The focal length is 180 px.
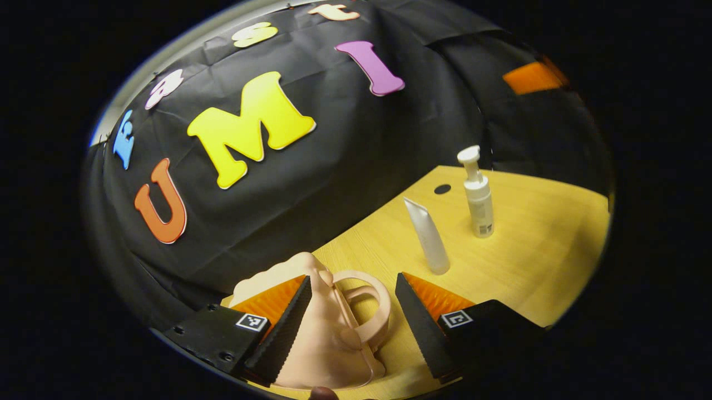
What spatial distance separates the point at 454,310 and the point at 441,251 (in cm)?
16.5

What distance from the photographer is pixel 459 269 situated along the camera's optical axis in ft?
0.783

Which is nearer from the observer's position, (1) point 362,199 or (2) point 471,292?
(2) point 471,292

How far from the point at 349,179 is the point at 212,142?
440mm

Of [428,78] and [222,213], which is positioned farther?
[428,78]

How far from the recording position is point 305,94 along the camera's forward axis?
402 mm

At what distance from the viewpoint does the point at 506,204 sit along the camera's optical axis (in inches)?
11.11

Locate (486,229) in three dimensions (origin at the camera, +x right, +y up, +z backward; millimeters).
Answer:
(234, -56, -245)

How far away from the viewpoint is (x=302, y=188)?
463 millimetres

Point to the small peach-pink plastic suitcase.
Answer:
(326, 344)

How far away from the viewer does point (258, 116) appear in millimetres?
382

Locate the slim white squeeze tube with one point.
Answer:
(426, 235)

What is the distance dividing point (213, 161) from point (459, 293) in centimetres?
66.0

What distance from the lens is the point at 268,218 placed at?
0.455 m

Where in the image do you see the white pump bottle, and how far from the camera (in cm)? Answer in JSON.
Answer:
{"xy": [477, 194], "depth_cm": 21.9}

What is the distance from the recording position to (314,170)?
46.1 cm

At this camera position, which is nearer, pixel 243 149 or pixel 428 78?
pixel 243 149

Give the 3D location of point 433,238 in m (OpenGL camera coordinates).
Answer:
(0.101, -0.053, -0.207)

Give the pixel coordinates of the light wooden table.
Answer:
[534,261]

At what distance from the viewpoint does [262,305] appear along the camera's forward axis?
0.080 metres

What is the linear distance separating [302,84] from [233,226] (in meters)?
0.519
